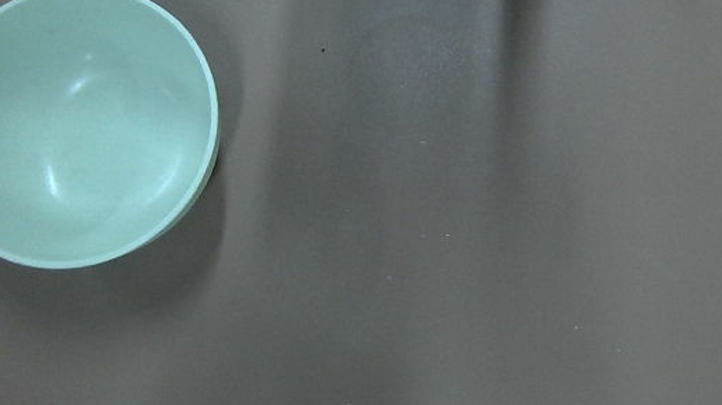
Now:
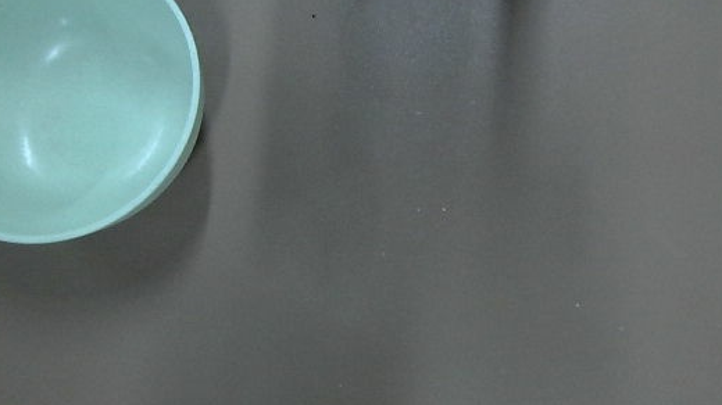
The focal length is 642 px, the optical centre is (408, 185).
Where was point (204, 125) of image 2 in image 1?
[220, 154]
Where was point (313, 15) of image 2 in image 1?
[322, 50]
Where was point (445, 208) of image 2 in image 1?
[448, 234]
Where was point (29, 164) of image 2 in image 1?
[52, 191]
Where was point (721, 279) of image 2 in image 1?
[713, 302]
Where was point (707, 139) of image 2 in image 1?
[699, 168]
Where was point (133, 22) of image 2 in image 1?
[153, 57]
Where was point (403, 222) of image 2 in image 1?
[408, 247]
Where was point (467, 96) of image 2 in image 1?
[469, 126]
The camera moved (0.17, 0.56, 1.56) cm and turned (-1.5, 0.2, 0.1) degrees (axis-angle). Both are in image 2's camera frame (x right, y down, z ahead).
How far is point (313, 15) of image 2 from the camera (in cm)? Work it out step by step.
Match in image 1: (322, 50)
Lens distortion: small
Without the rotation = (322, 50) rotated by (1.5, -0.2, -0.1) degrees = (319, 32)
Parallax in y = 32 - 15 = 17 px
Pixels from centre = 32 - 185 = -153 px
Depth = (focal length * move down - pixels from centre * move ahead) / parallax = (642 * 0.56 - (-153) * 1.56) / 17 = (359.52 - (-238.68)) / 17 = 598.2 / 17 = 35.2 cm
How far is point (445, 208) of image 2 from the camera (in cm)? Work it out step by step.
Match in image 1: (448, 234)
Lens distortion: small
Without the rotation = (448, 234) rotated by (1.5, -0.2, -0.1) degrees = (446, 217)
Parallax in y = 217 - 208 = 9 px, too small to triangulate
Estimated depth: about 33.0 cm
